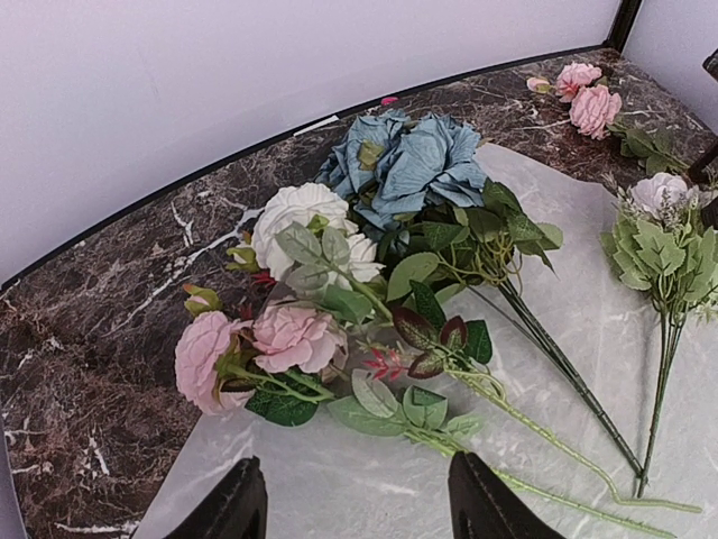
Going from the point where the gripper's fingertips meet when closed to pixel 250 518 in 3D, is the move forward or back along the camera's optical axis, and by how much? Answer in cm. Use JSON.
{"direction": "back", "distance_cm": 2.5}

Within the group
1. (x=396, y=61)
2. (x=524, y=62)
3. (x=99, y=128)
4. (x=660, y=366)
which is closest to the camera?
(x=660, y=366)

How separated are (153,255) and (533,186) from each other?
15.94 inches

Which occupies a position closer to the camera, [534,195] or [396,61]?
[534,195]

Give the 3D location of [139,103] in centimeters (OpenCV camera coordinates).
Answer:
(-21.4, -17.0, 32.8)

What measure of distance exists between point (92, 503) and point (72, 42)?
409 mm

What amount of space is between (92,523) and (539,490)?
14.57 inches

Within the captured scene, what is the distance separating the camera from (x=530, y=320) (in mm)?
287

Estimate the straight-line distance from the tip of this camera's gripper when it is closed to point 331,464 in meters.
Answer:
0.189

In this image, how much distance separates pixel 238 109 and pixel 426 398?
0.354m

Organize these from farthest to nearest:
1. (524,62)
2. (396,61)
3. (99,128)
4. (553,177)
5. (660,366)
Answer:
(524,62) > (396,61) > (553,177) > (99,128) > (660,366)

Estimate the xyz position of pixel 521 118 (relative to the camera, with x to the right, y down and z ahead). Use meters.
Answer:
(0.219, -0.194, 0.431)

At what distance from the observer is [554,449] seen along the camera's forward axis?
0.818 ft

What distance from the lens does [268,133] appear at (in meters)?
0.442

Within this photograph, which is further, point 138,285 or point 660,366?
point 138,285

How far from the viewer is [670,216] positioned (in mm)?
243

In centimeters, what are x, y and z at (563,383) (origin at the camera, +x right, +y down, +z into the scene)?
(17.7, 9.2, 27.4)

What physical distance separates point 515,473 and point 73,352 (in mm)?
413

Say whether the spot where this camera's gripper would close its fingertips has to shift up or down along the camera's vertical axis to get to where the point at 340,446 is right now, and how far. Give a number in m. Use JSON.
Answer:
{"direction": "down", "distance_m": 0.076}

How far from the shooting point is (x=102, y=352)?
1.019 ft

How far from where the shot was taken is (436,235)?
0.827ft

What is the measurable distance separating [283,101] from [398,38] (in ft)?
0.540

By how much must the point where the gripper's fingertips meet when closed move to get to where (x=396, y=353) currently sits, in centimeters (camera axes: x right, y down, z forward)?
(3.0, 0.2, 16.4)

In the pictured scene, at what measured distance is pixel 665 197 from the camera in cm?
24.7

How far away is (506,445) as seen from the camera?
0.256 m

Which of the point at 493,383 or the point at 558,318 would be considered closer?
the point at 493,383

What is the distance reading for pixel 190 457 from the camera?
0.263m
